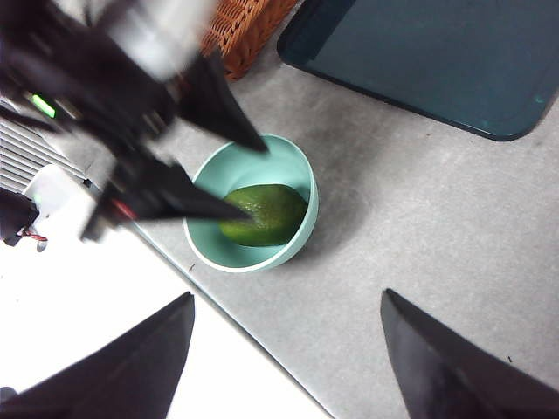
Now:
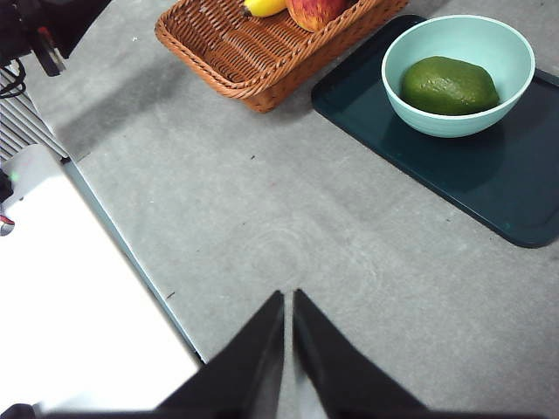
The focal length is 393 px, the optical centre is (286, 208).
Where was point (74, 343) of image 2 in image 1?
[121, 327]
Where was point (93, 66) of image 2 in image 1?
hidden
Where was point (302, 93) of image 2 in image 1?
[269, 50]
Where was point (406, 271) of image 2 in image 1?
[396, 193]
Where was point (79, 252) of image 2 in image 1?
[106, 250]
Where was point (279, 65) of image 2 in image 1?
[234, 27]
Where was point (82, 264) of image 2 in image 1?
[111, 260]
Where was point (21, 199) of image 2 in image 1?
[47, 217]
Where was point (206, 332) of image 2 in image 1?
[228, 291]
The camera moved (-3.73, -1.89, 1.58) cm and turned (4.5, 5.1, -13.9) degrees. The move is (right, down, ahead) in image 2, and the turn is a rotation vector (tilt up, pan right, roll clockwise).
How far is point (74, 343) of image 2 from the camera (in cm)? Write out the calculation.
In image 1: (121, 327)
Lens distortion: small
Corrected for the turn = (121, 327) rotated by (-4.5, -5.1, 13.9) degrees = (44, 317)
Parallax in x = 44 - 74 = -30 px
Pixels from centre = 44 - 286 = -242 px
Depth = (focal length * move right - pixels from centre * move ahead) / parallax = (393 * (-3.73) - (-242) * 1.58) / (-30) = (-1465.89 - (-382.36)) / (-30) = -1083.53 / (-30) = 36.1 cm
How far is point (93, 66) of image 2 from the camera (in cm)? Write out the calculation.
In image 1: hidden, so can't triangulate
Depth by eye: about 55.4 cm
